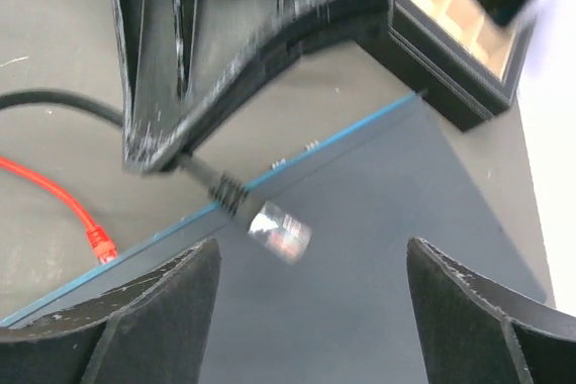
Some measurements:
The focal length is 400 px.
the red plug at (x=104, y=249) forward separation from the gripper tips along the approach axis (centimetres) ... 7.4
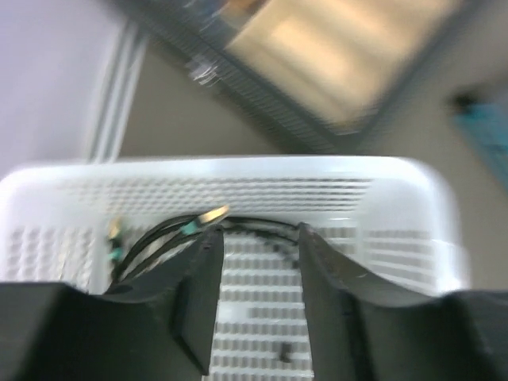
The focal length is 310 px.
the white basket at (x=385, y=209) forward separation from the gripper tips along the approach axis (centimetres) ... 7.6
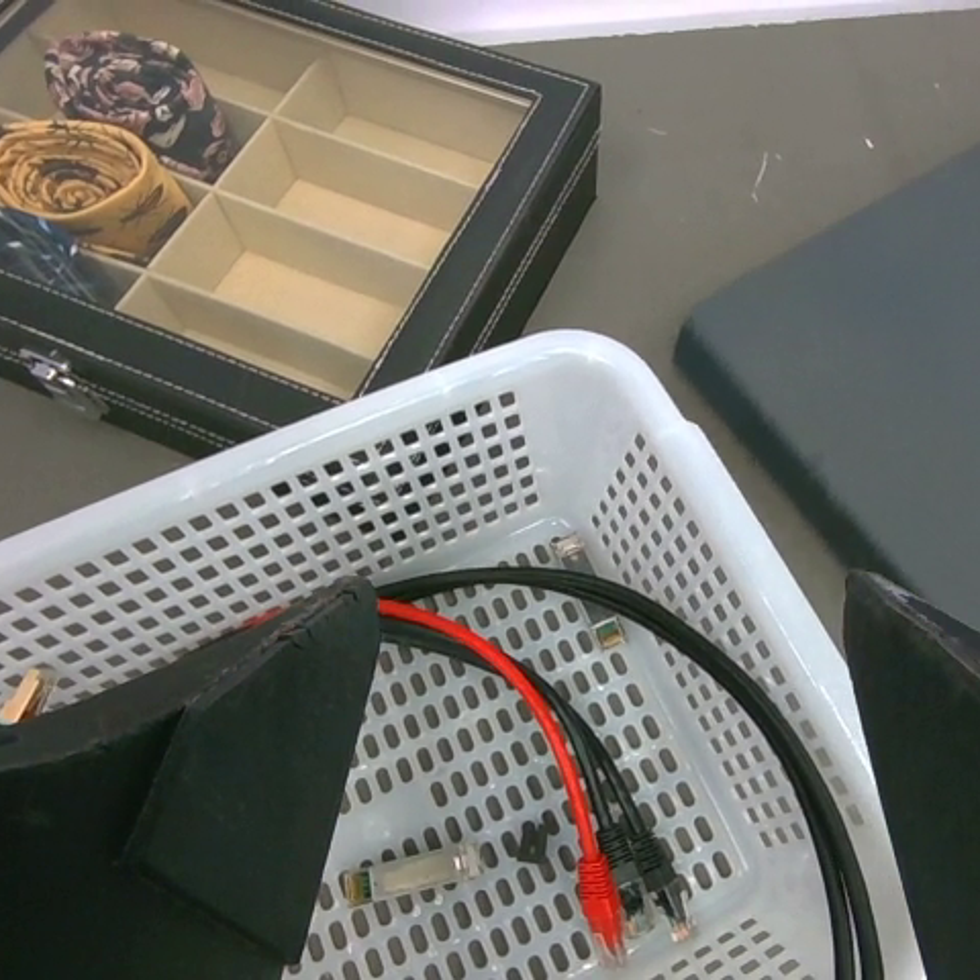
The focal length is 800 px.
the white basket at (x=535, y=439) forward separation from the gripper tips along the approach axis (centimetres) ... 14.7
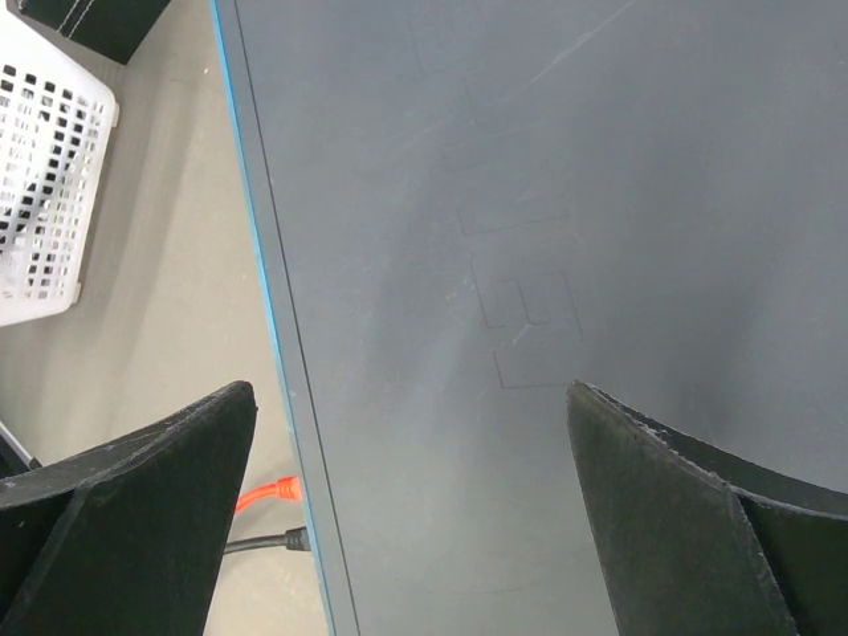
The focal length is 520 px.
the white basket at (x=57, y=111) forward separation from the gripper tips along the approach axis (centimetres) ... 27.9
